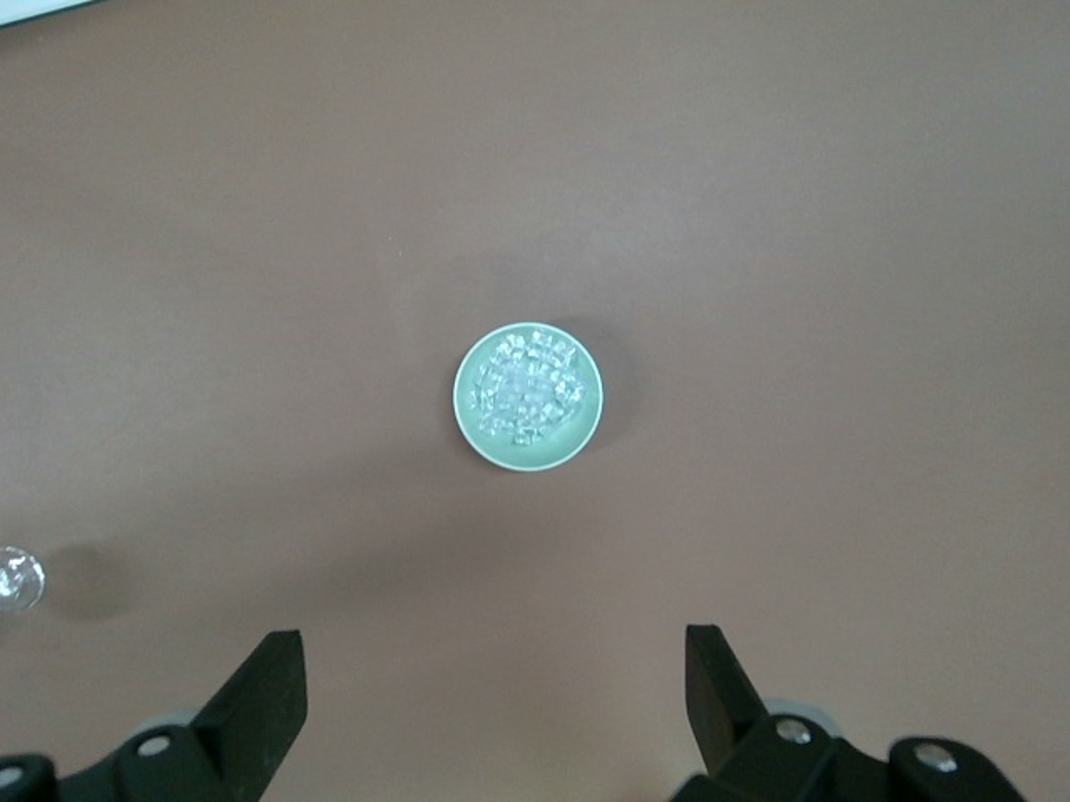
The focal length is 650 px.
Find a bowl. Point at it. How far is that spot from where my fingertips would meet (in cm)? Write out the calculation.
Where the fingertips would meet: pixel (496, 639), depth ~ 16.4 cm
Bowl: pixel (565, 441), depth ~ 60.5 cm
Ahead = object depth - fingertip depth = 60.5 - 16.4 = 44.1 cm
Right of the fingertips ~ 3.6 cm
Down from the fingertips ~ -2.4 cm
Distance = sqrt(ahead**2 + right**2 + down**2) = sqrt(44.1**2 + 3.6**2 + (-2.4)**2) = 44.3 cm
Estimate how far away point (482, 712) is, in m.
0.674
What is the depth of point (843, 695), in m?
0.671
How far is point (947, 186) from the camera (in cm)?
60.6
